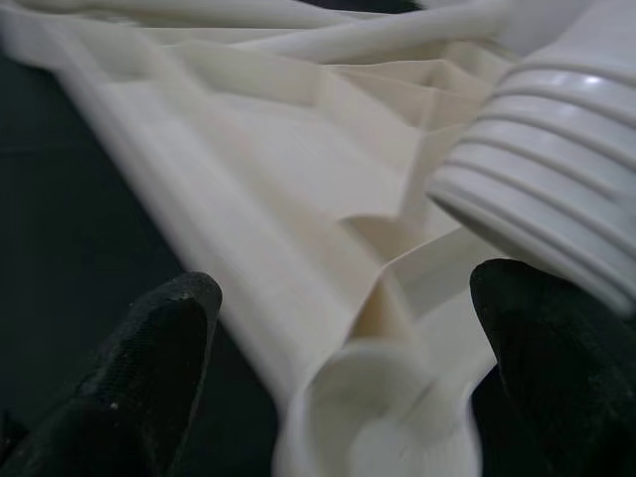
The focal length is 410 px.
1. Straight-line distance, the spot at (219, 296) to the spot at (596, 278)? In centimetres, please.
I'd say 7.6 centimetres.
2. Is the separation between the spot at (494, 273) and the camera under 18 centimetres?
yes
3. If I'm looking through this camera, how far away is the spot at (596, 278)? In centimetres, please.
About 6.5 centimetres.
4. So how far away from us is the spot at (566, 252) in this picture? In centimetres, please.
It's about 6.5 centimetres away.
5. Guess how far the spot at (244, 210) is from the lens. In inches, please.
Somewhere near 8.8 inches.
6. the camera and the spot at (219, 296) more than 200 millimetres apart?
no
